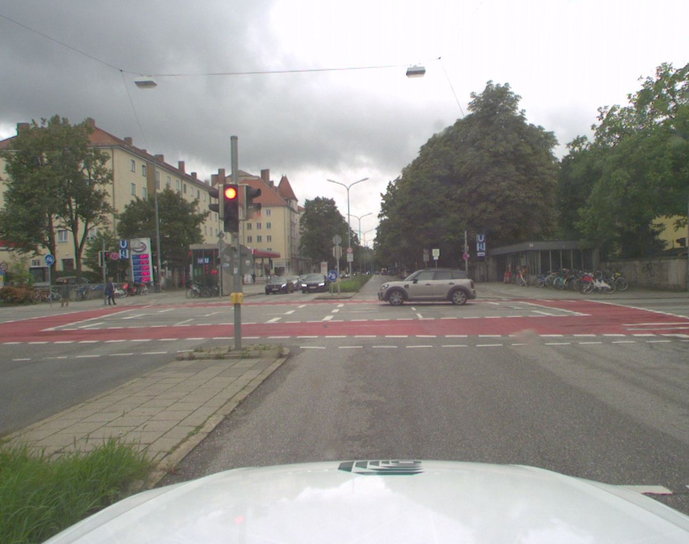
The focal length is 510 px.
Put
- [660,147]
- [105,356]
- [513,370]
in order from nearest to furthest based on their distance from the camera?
1. [513,370]
2. [105,356]
3. [660,147]

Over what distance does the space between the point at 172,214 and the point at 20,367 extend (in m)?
47.8

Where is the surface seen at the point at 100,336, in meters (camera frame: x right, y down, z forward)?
(-6.54, 1.72, 14.22)

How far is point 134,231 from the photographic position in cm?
5442

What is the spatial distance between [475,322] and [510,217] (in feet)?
109

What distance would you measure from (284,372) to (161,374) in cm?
181

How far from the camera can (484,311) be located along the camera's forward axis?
18.0 meters

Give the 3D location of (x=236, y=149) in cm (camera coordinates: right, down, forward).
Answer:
(-198, -224, 958)

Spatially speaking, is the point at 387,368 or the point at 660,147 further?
the point at 660,147

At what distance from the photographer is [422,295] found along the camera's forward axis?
21.7 metres

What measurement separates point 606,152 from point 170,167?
222 feet

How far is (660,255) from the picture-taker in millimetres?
27906

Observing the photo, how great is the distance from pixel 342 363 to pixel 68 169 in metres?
39.8

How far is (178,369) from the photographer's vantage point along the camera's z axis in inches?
318

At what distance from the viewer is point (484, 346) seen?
9.88m

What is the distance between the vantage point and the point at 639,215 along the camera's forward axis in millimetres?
27622

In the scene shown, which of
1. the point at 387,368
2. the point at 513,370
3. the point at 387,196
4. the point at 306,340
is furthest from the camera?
the point at 387,196

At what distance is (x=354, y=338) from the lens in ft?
37.6

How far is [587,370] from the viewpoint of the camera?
7.35 meters

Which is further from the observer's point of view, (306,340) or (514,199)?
(514,199)

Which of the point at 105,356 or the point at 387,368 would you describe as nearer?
the point at 387,368

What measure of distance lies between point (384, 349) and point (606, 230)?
97.2 feet

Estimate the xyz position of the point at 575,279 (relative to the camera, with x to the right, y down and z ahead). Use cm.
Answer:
(1324, 44, 2831)
